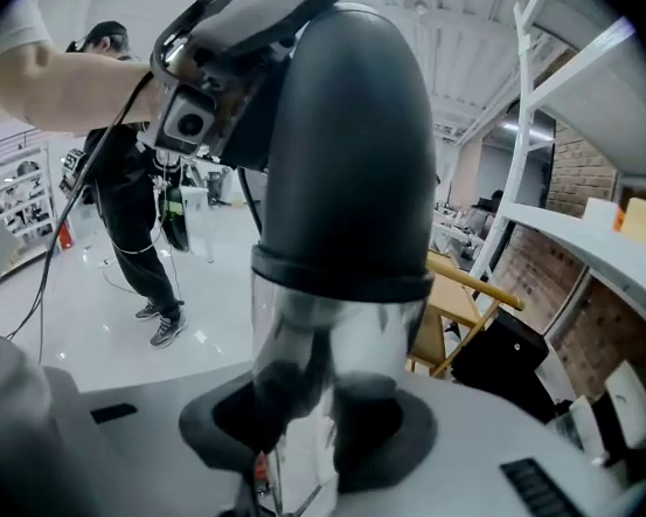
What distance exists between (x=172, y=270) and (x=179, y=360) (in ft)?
3.552

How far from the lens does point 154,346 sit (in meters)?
0.723

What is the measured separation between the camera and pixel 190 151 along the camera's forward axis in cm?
10.4

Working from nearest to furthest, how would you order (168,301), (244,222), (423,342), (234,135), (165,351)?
(234,135) → (423,342) → (165,351) → (168,301) → (244,222)

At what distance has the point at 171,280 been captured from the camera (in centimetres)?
128.2

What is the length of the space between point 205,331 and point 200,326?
6.1 centimetres

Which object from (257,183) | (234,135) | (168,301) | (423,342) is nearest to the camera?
(234,135)

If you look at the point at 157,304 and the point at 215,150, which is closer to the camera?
the point at 215,150

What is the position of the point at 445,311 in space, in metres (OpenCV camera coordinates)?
(0.353, 0.146, 0.439)

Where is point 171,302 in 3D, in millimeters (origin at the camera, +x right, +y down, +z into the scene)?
(-1003, 277, 909)

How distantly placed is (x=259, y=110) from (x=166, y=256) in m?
2.280

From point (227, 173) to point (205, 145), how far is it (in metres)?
4.728

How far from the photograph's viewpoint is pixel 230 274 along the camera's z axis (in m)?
1.547

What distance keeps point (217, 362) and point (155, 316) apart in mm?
647

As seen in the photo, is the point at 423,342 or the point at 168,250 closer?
the point at 423,342

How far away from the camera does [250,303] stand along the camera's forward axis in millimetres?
1251

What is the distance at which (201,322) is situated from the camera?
3.252 feet

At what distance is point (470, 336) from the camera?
41.0cm

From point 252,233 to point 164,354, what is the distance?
209.8 centimetres

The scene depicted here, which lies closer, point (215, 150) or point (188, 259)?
point (215, 150)

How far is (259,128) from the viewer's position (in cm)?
10.5

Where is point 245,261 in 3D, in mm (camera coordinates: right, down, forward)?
(-836, 25, 1808)

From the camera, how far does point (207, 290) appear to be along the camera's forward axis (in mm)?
1286
